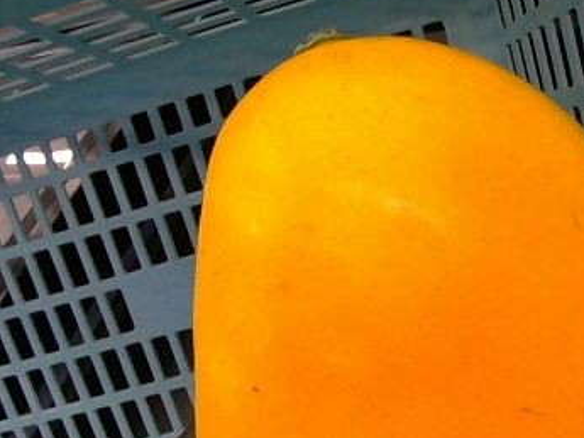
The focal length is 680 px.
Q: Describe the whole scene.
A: A large, smooth yellow-orange fruit fills the right side of the view, with a few small dark specks on its skin. It lies in a blue-grey plastic basket with rows of slots. Bright spots of light show through the slots at the left.
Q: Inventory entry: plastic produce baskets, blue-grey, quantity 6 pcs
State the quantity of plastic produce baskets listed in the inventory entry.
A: The entry lists 6 pcs.
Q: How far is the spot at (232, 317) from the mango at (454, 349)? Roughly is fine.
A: 23 millimeters
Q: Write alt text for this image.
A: A glossy yellow-orange fruit sits in a blue-grey plastic basket with slotted sides.
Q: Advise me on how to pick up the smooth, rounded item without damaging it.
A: Grip gently and avoid squeezing.
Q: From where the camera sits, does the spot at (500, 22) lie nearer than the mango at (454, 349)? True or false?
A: False
